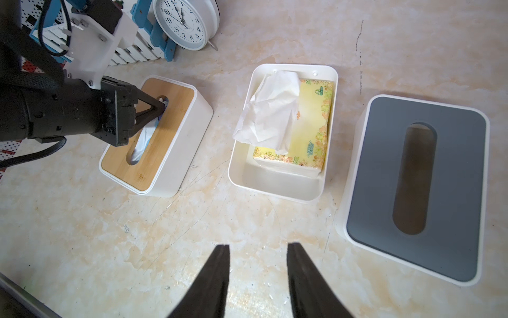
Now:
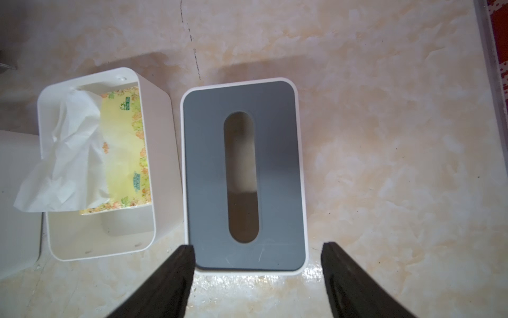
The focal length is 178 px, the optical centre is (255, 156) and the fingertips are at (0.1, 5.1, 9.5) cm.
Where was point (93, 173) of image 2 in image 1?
[287, 129]
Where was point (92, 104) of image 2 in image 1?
[295, 83]
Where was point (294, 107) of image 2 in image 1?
[484, 136]
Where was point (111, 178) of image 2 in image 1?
[293, 138]
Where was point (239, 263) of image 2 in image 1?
[395, 250]
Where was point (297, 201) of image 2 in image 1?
[474, 213]
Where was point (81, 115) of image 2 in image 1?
[282, 88]
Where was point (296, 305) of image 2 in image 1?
out of view
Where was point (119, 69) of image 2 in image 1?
[320, 66]
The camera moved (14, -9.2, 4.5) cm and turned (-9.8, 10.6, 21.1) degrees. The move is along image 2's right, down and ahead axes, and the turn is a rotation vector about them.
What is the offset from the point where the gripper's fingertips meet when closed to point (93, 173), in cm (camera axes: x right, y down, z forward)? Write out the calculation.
Same point in image 1: (287, 129)
Lens distortion: small
Corrected for the turn = (287, 129) rotated by (9.8, -10.6, -21.1) degrees = (237, 94)
Parallax in x = 237 - 93 = 144 px
Pixels from centre = 237 - 255 = -18 px
Depth = (focal length * move right - pixels from centre * move ahead) / parallax = (178 * 14 - (-18) * 4.5) / 144 = (2492 - (-81)) / 144 = 2573 / 144 = 17.9 cm
Right of the camera = (x - centre x) * depth / focal length = (93 - 255) * 17.9 / 178 = -16.3 cm
Down from the camera = (y - centre y) * depth / focal length = (173 - 156) * 17.9 / 178 = 1.7 cm
From the fingertips = (right, down, depth) - fingertips = (-16.3, 1.7, 17.9) - (0.1, 5.1, 9.5) = (-16.4, -3.4, 8.4) cm
If I closed now, would that point be between the fingertips? no
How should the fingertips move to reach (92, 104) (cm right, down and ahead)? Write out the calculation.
Same point in image 1: (295, 83)
Lens distortion: small
Corrected for the turn = (295, 83) rotated by (9.8, -10.6, -21.1) degrees = (227, 41)
Parallax in x = 227 - 92 = 135 px
Pixels from centre = 227 - 255 = -28 px
Depth = (focal length * move right - pixels from centre * move ahead) / parallax = (178 * 14 - (-28) * 4.5) / 135 = (2492 - (-126)) / 135 = 2618 / 135 = 19.4 cm
Right of the camera: about -17.8 cm
Down from the camera: about -5.3 cm
From the fingertips = (right, down, depth) - fingertips = (-17.8, -5.3, 19.4) - (0.1, 5.1, 9.5) = (-17.9, -10.4, 9.9) cm
If I closed now, would that point be between the fingertips? no
